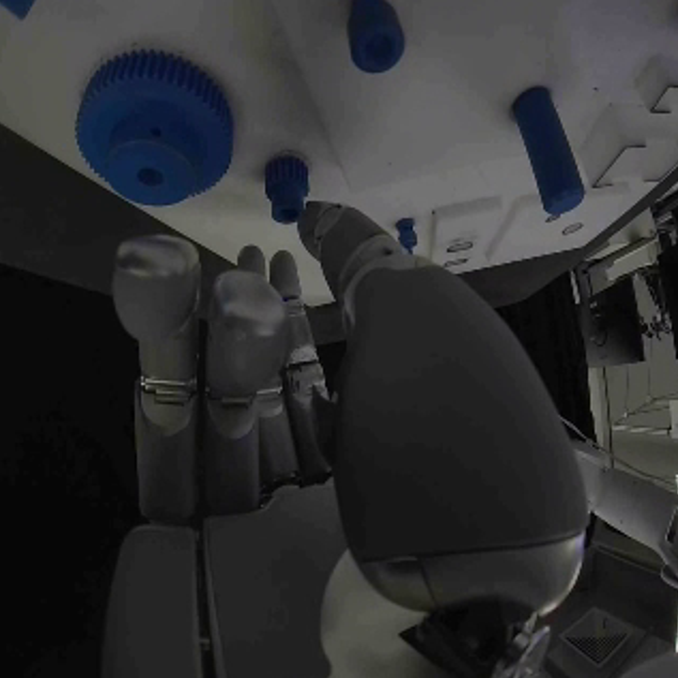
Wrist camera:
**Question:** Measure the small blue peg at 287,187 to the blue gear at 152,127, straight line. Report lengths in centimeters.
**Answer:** I'd say 6.2 cm.

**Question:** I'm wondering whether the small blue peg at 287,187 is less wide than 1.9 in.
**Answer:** yep

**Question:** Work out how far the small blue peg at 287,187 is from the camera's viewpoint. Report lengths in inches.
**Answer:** Somewhere near 4.8 in.

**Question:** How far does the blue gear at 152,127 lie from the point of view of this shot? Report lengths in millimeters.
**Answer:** It's 72 mm away.

